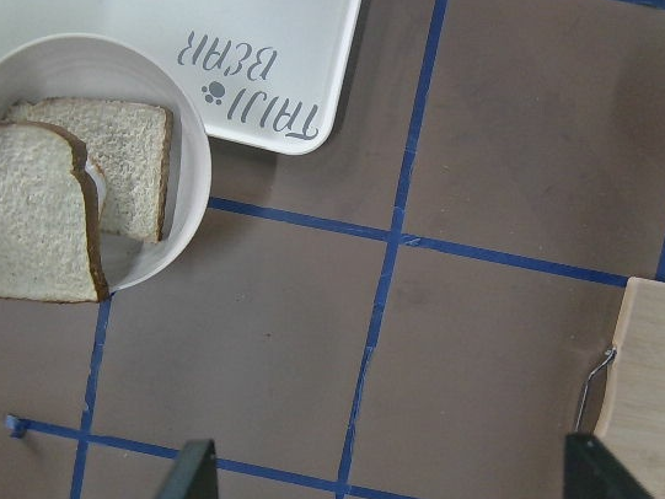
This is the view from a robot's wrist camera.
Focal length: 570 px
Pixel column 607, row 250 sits 49.4 cm from the camera.
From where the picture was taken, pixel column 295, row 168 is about 50.3 cm away.
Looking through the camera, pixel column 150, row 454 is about 54.0 cm away.
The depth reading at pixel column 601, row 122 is 48.3 cm.
